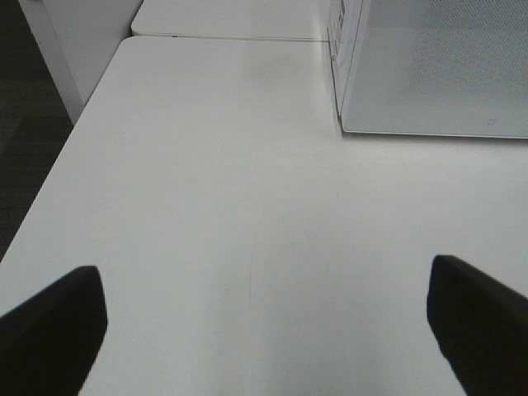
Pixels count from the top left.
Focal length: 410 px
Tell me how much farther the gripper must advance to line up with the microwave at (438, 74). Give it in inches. Roughly 14.1 in.
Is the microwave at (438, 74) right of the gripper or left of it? Right.
